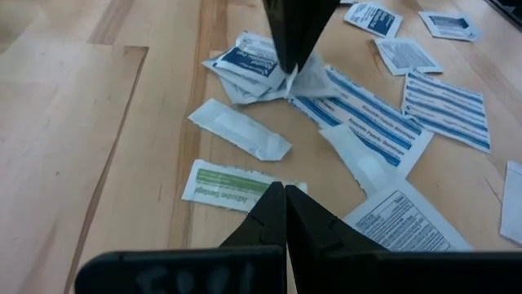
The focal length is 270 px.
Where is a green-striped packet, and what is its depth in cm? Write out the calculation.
Position in the image: (228, 184)
Endpoints: (241, 210), (249, 170)
Size in pixels = √((249 - 241)² + (210 - 170)²) = 41 px
Physical size ≈ 2.1 cm
Depth = focal length · physical size / size in pixels = 270 · 2.1 / 41 = 13.8 cm
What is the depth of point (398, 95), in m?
0.190
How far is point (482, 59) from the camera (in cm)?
23.4
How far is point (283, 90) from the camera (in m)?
0.178
